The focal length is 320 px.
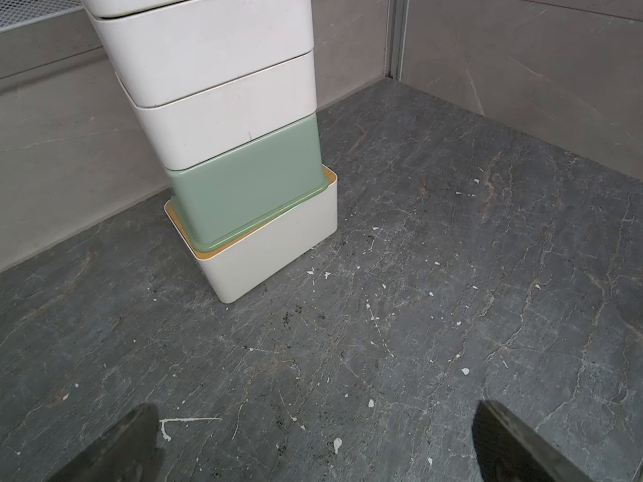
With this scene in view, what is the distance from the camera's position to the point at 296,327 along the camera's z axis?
41.0 centimetres

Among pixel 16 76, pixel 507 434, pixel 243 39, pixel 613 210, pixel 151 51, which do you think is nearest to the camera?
pixel 507 434

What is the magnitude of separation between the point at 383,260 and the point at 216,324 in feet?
0.80

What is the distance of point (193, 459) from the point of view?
1.069 ft

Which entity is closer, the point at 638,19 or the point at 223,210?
the point at 223,210

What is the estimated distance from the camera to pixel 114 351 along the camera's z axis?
40.7cm

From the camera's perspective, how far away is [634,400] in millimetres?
332

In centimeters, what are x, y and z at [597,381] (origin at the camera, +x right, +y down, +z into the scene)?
(29.3, 14.0, 34.5)

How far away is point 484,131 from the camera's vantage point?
2.147 feet

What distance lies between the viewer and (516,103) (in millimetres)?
693

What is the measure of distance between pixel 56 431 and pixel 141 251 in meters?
0.24

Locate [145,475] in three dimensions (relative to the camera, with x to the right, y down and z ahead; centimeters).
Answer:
(-4.8, 6.0, 8.8)

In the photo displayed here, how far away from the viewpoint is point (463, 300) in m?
0.42

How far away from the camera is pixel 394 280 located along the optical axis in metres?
0.44

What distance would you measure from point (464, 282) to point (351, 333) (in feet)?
0.55

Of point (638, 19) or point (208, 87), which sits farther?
point (638, 19)

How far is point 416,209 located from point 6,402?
0.59 metres

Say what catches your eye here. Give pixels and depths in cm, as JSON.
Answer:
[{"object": "bamboo lid", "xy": [211, 254], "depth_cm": 37.3}, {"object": "sage green box", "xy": [252, 192], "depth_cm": 37.0}]
